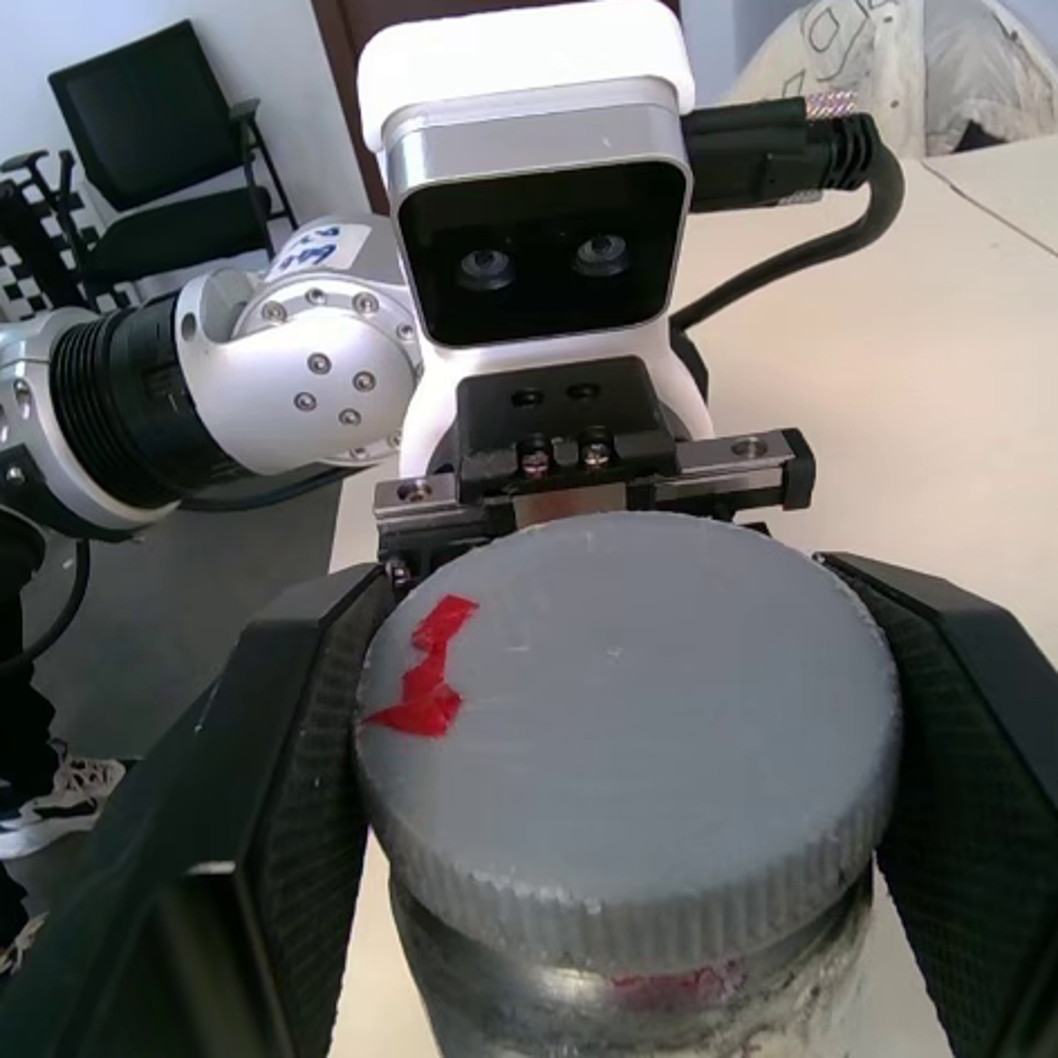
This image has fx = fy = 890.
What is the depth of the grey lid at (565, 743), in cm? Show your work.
Real span ≈ 4.5 cm
Edge pixels: (359, 743), (897, 743)
Apparent span = 897 - 359 = 538 px
Depth = focal length × real span / apparent span = 890 × 4.5 / 538 = 7.4 cm
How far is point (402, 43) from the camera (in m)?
0.123
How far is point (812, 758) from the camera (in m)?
0.069
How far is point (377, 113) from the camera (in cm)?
12.4
